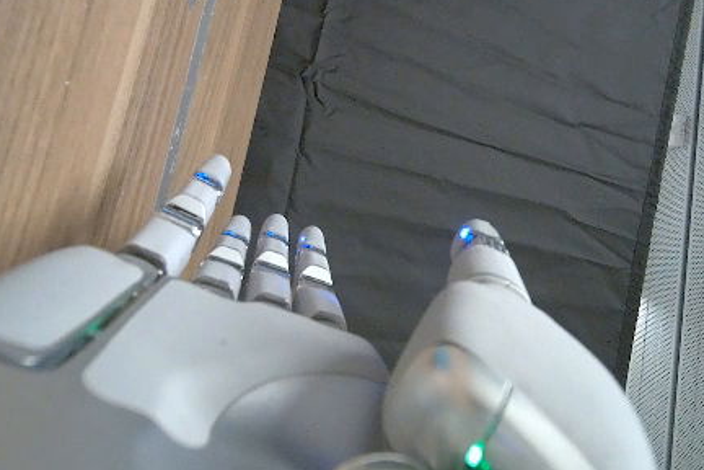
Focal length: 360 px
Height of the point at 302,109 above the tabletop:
5.8 cm
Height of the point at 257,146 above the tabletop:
0.0 cm
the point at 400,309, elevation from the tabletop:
30.6 cm
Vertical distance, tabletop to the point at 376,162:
20.5 cm
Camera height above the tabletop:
10.4 cm
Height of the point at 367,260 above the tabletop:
22.6 cm
